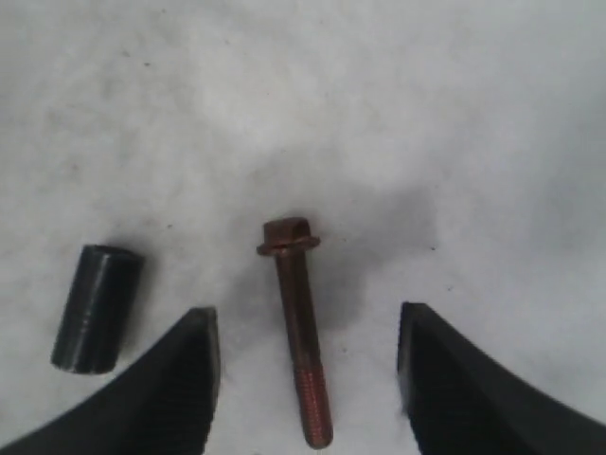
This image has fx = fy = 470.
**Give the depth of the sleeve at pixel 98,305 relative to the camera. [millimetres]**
131 millimetres.

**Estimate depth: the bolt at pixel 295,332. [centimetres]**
14.8 centimetres.

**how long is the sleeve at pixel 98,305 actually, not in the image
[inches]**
1.4 inches.

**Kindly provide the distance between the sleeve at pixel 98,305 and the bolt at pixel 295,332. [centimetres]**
5.8 centimetres.

